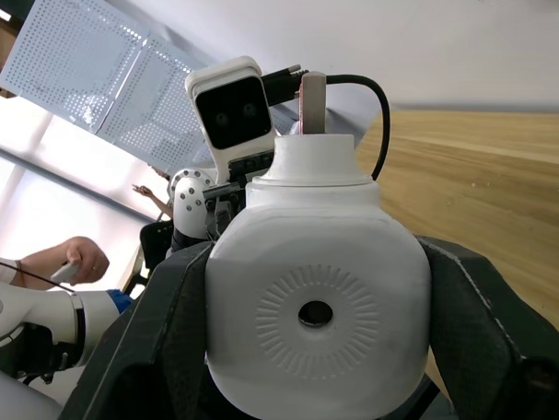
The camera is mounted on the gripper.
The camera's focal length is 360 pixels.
Is it the mosquito repellent heater at 311,310 or the spot at pixel 1,308 that's closer to the camera?
Of the spot at pixel 1,308 and the mosquito repellent heater at 311,310, the one nearer the lens is the mosquito repellent heater at 311,310.
What's the range from the camera to the spot at pixel 114,10?
The estimated depth of the spot at pixel 114,10 from the camera is 114 cm.
how far is it the spot at pixel 18,352 to the mosquito repellent heater at 311,310
The spot at pixel 18,352 and the mosquito repellent heater at 311,310 are 27 cm apart.
From the camera's point of view, which is nearer: the spot at pixel 27,412 or the spot at pixel 419,294?
Looking at the spot at pixel 27,412 and the spot at pixel 419,294, the camera sits closer to the spot at pixel 419,294.
how far between the spot at pixel 114,10 and the spot at pixel 1,308
The segment joining the spot at pixel 114,10 and the spot at pixel 1,308 has a length of 118 cm.
